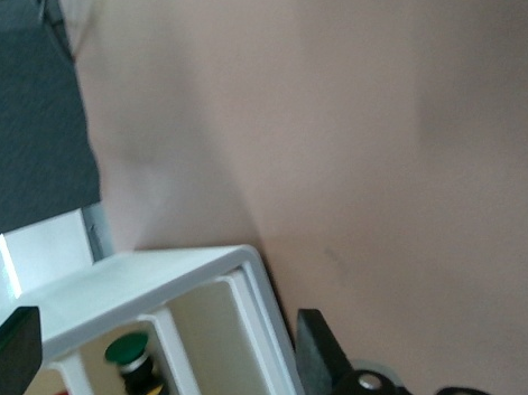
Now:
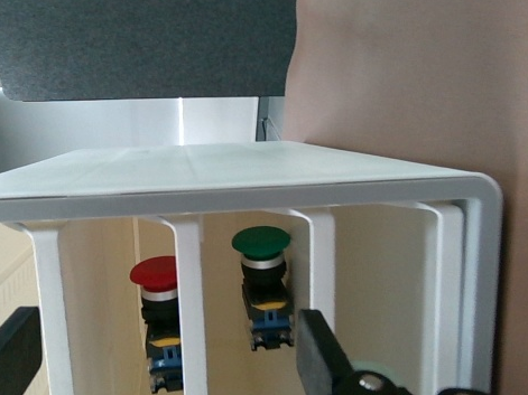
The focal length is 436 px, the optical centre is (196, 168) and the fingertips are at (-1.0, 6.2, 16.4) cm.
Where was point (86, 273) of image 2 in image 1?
out of view
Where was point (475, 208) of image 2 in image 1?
[248, 267]
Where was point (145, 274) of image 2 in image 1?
out of view
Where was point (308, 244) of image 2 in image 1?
[159, 335]
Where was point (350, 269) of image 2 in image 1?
[195, 339]
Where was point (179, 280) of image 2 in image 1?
out of view
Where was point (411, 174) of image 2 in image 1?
[206, 260]
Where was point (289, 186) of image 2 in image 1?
[133, 299]
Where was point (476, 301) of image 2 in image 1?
[277, 339]
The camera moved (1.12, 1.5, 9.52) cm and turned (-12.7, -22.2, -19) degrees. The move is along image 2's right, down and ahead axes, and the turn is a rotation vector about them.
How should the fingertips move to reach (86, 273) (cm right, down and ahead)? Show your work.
Same point in image 1: out of view, so can't triangulate
Depth by eye ≈ 25.0 cm
Right of the camera = (x - centre x) * depth / focal length = (86 - 196) * 25.0 / 436 = -6.3 cm
Down from the camera = (y - centre y) * depth / focal length = (273 - 168) * 25.0 / 436 = 6.0 cm
Offset = (right, down, depth) - fingertips = (-6.3, 6.0, 25.0) - (-1.0, 6.2, 16.4) = (-5.3, -0.2, 8.6) cm
Between the fingers? no
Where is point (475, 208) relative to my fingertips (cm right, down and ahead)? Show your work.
Same point in image 1: (248, 267)
Lens distortion: small
With the camera's turn undone = (248, 267) rotated by (12.7, 22.2, 19) degrees = (406, 217)
Disparity in x = 406 - 475 = -69 px
Pixels from centre = 406 - 196 = 210 px
Depth = (focal length * move right - pixels from centre * move ahead) / disparity = (436 * 1.12 - 210 * 9.52) / (-69) = (488.32 - 1999.2) / (-69) = -1510.88 / (-69) = 21.9 cm
Right of the camera ≈ 14.2 cm
Down from the camera ≈ 2.1 cm
Offset = (right, down, depth) - fingertips = (14.2, 2.1, 21.9) - (-1.0, 6.2, 16.4) = (15.2, -4.1, 5.5) cm
Between the fingers? no
